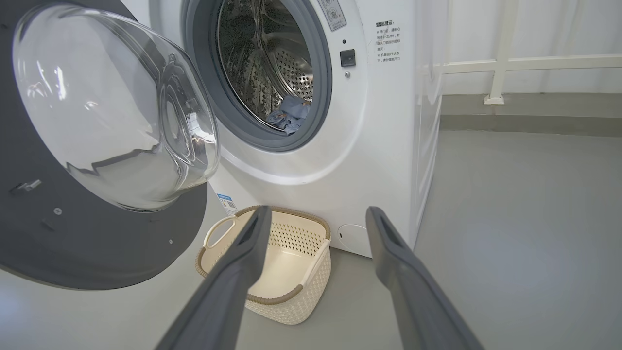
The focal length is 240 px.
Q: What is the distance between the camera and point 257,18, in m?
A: 0.611 m
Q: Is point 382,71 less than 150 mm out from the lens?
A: no
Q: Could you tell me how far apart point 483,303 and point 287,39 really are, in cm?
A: 77.3 cm
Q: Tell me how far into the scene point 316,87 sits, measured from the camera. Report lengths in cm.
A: 38.7 cm
